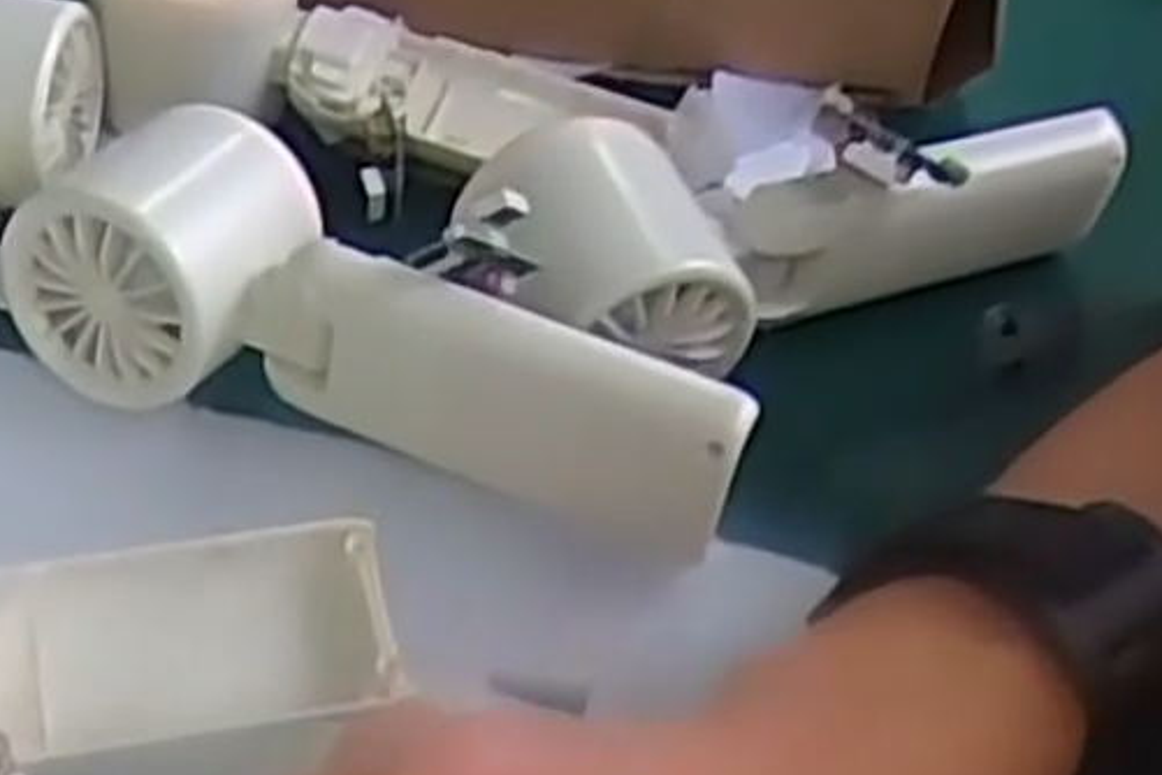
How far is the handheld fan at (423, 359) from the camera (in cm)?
37.3
